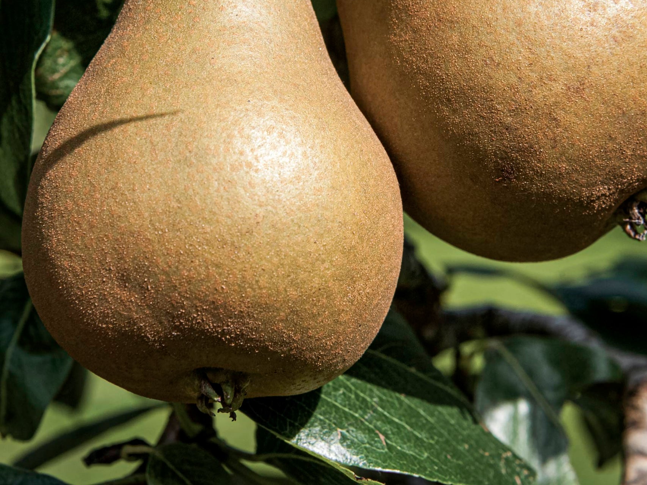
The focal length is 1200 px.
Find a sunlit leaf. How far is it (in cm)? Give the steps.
Location: (393, 418)
Edge pixels: (247, 399), (531, 471)
Size in the image = sqrt((531 - 247)**2 + (471 - 399)**2) = 293 px
True size ~ 6.0 cm
Depth = focal length * true size / size in the image = 1200 * 6.0 / 293 = 24.6 cm
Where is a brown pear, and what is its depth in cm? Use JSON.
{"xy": [215, 183], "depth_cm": 20.5}
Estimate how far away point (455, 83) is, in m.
0.222
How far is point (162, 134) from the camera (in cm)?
20.7
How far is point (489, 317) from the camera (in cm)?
36.4
